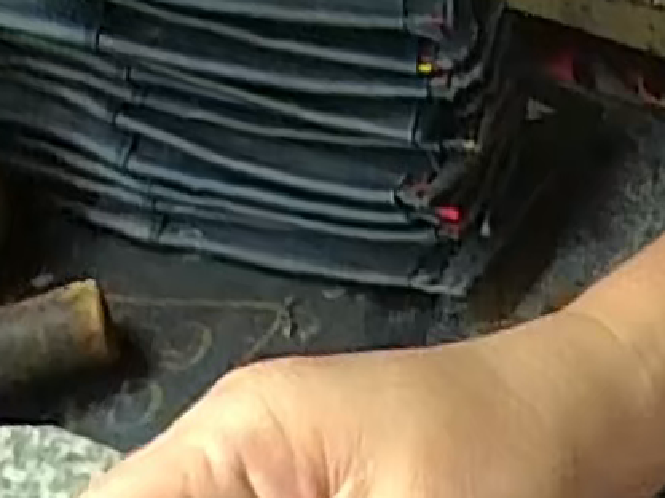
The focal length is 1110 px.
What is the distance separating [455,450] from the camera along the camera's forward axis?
205mm

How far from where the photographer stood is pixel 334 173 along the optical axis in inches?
13.90

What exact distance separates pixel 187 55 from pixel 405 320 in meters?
0.109

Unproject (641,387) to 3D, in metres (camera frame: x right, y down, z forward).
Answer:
(0.064, 0.028, 0.227)

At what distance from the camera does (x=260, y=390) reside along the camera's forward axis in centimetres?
21.2

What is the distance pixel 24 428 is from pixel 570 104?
0.222 metres

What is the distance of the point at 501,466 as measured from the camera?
20.7 cm

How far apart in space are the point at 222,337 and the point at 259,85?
8.3cm

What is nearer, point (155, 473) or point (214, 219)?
point (155, 473)

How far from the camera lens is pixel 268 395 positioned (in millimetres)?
211

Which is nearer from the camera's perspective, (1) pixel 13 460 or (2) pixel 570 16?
(1) pixel 13 460

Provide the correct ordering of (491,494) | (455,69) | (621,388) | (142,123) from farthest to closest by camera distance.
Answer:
(142,123) > (455,69) > (621,388) > (491,494)

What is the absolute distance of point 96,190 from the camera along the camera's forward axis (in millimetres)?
402

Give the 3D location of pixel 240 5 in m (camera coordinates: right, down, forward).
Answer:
(-0.029, -0.075, 0.337)

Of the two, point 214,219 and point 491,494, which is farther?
point 214,219

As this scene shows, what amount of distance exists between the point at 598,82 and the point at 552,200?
0.908 m

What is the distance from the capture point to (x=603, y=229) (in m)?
0.367

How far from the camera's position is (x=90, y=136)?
0.390 metres

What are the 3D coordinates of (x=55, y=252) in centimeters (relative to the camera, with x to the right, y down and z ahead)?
(-9.9, 0.1, 40.7)

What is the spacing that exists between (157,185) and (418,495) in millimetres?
211

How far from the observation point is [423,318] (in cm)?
35.6

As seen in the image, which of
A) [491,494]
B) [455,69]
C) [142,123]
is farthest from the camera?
[142,123]
